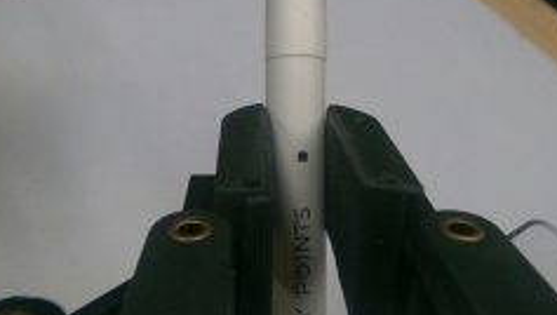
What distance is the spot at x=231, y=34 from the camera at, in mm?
391 millimeters
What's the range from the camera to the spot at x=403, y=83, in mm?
392 millimeters
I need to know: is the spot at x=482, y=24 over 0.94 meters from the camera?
No
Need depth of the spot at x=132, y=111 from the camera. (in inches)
12.9 inches
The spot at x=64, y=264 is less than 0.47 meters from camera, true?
Yes
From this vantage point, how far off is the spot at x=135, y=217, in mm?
284 millimeters
